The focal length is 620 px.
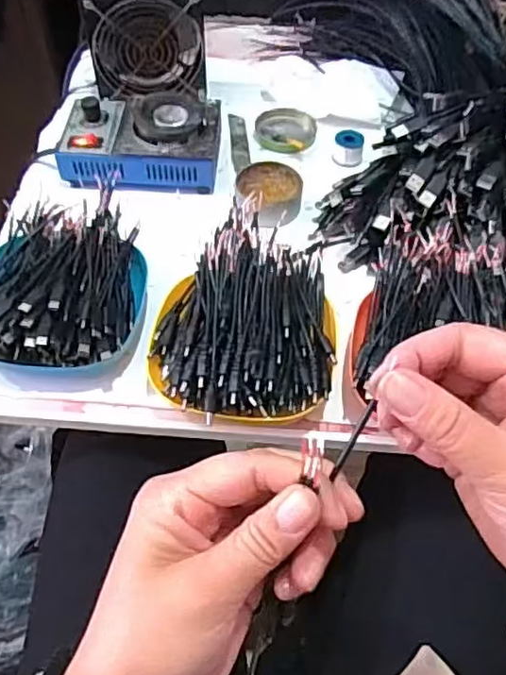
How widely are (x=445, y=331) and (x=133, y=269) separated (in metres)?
0.326

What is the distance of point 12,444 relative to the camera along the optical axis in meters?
0.725

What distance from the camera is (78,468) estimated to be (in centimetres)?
53.8

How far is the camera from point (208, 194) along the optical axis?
0.617 meters

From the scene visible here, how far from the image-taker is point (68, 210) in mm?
536

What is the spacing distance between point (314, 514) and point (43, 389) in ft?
1.004

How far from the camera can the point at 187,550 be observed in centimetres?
24.4

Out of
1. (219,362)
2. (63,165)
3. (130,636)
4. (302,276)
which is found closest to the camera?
(130,636)

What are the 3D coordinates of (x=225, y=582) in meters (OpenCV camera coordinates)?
(-0.011, 0.092, 0.234)

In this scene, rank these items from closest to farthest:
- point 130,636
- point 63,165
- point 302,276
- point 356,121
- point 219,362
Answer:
point 130,636 < point 219,362 < point 302,276 < point 63,165 < point 356,121

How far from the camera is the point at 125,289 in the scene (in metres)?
0.510

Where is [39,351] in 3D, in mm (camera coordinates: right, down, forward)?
(-155, 10, 454)

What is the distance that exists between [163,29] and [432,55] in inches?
11.01

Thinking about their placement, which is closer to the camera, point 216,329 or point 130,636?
point 130,636

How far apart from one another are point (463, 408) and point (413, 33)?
21.88 inches

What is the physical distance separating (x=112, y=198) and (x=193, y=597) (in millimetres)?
398

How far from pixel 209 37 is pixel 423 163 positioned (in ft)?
1.279

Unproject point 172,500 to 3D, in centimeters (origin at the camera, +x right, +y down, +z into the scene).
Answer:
(-3.2, 6.5, 24.7)

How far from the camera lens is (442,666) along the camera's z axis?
443mm

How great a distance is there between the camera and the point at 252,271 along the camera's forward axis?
48.6 centimetres

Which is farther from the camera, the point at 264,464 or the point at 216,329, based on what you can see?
the point at 216,329

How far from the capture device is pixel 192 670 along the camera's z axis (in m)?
0.231

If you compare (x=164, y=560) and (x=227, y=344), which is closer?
(x=164, y=560)
